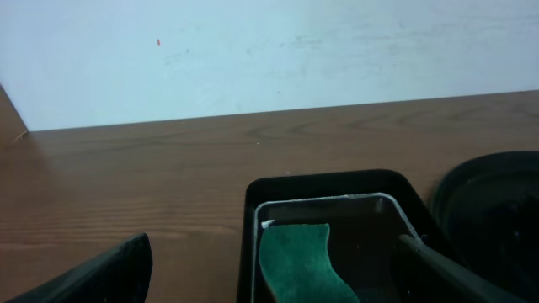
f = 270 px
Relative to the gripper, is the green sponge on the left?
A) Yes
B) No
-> B
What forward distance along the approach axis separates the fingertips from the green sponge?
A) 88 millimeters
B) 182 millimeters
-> A
